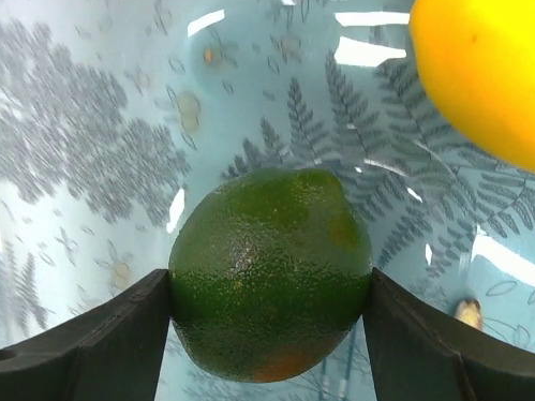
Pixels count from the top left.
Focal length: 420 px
1. If the lemon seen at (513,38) must end up exactly halfway across the photo, which way does it travel, left or right?
left
2. If the lemon were moved to the opposite side of the gripper, would it then be to the left of the gripper from the camera's view?
yes
